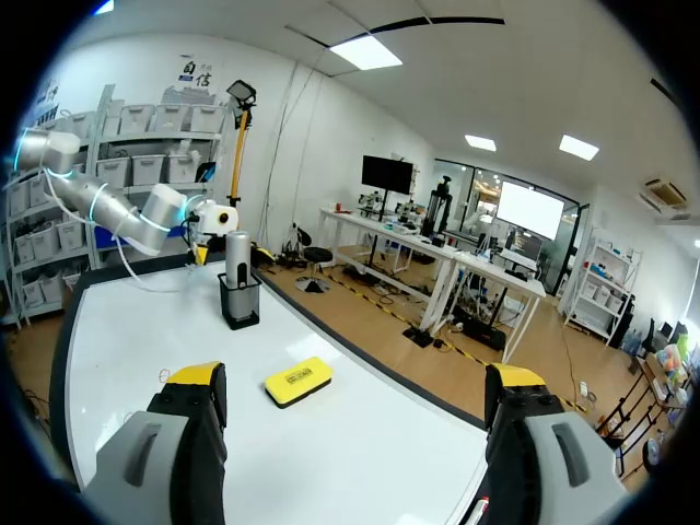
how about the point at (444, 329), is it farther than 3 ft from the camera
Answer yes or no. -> Yes
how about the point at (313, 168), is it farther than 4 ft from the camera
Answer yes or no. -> Yes
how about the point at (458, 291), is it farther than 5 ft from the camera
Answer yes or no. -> Yes
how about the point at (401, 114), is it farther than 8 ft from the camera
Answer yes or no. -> Yes
